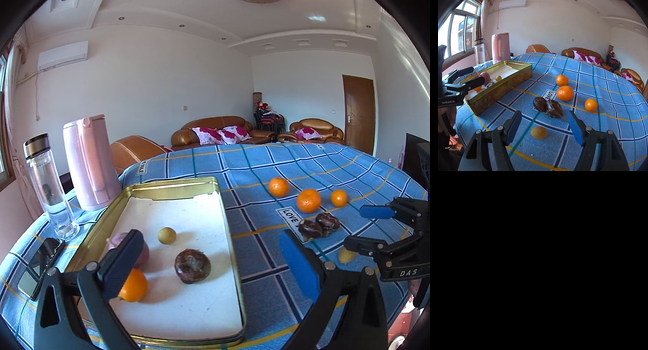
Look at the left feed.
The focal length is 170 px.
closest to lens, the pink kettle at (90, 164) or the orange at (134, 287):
orange
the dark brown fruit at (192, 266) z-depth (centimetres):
16.0
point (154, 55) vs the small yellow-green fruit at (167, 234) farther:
point (154, 55)
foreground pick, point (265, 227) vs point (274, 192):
point (265, 227)
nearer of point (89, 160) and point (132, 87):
point (89, 160)
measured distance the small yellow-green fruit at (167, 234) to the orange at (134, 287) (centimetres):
9.6
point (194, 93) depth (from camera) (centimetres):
282.8
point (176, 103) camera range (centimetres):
263.5
